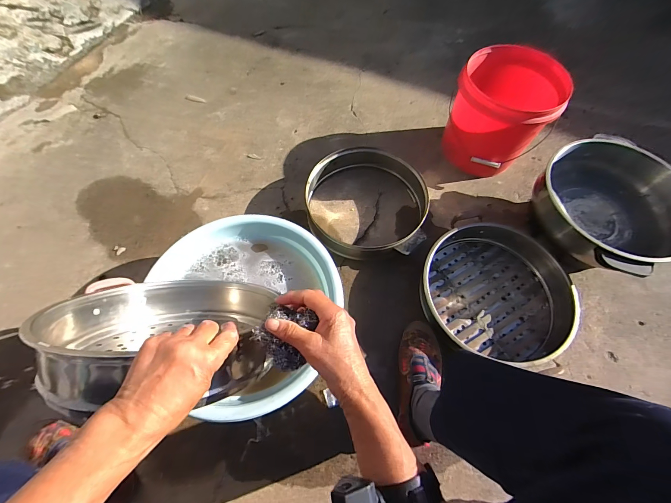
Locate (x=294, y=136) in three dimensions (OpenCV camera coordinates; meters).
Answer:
(-0.127, -0.354, 0.936)

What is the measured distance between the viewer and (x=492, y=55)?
781 millimetres

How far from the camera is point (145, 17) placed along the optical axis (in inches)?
48.22

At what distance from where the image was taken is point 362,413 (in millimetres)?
276

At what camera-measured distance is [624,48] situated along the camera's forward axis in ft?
3.807

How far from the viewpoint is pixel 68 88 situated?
1.040 meters

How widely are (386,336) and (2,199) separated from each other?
108.7 centimetres

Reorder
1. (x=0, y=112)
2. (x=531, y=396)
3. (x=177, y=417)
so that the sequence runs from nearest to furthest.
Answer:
(x=177, y=417) → (x=531, y=396) → (x=0, y=112)

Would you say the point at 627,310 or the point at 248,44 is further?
the point at 248,44

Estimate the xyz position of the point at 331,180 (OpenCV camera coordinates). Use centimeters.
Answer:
(-1.0, -20.0, 85.1)

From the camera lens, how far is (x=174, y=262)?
626 mm

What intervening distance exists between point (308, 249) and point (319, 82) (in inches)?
28.20

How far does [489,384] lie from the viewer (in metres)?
0.428

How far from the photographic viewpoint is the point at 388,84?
3.432 feet

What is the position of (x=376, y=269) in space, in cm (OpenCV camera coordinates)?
(9.6, 4.3, 70.8)

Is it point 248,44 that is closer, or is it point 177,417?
point 177,417

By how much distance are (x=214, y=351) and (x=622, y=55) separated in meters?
1.697

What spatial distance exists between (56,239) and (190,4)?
1.117 m

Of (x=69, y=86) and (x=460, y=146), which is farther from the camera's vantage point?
(x=69, y=86)

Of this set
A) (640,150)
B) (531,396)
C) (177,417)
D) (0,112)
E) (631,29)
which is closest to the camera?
(177,417)

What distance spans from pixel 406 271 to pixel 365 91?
0.676 meters

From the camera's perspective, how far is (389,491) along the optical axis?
0.846 ft

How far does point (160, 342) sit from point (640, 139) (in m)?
1.519
